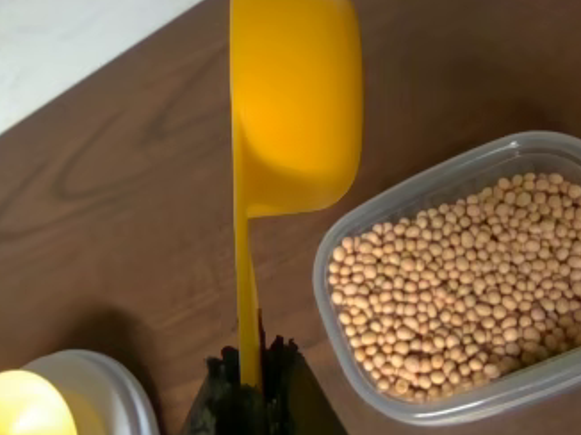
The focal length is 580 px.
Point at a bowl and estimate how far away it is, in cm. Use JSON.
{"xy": [530, 150], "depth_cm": 29.6}
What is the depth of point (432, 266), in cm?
30.7
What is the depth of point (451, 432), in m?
0.328
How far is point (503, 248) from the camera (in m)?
0.306
